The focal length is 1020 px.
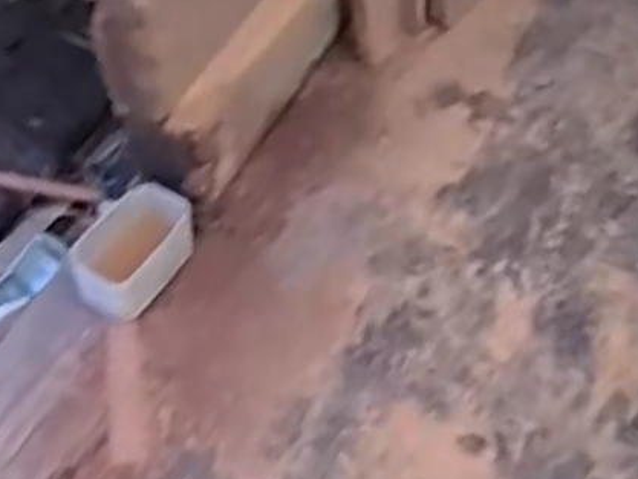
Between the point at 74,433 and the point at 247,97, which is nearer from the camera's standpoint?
the point at 74,433

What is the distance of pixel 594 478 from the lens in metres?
1.43

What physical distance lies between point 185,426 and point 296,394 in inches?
6.38

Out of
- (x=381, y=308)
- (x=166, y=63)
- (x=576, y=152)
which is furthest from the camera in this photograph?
(x=576, y=152)

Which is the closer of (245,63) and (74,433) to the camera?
(74,433)

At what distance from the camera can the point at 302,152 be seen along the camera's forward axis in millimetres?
1682

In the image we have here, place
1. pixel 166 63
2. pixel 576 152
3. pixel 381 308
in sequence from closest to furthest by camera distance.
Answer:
pixel 166 63 < pixel 381 308 < pixel 576 152

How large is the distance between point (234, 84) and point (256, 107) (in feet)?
0.27

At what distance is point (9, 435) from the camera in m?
1.44

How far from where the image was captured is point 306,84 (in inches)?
69.06

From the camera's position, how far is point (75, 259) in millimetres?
1477

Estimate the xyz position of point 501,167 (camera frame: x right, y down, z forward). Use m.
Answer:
(0.304, -0.121, 1.714)

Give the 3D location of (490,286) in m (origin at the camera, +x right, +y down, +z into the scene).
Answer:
(0.263, 0.071, 1.592)

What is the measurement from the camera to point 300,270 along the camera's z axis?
159.4cm

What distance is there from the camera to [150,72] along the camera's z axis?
4.494 ft

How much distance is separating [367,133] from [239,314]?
0.39m

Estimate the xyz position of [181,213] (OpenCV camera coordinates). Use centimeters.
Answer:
(-20.3, -3.9, 151.0)

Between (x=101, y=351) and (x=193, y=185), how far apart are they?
10.94 inches

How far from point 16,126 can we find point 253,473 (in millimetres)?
807

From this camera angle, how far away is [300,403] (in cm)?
148.6

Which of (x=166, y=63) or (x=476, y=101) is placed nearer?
(x=166, y=63)

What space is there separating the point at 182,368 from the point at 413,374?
13.11 inches

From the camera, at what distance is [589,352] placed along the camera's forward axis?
1531 mm
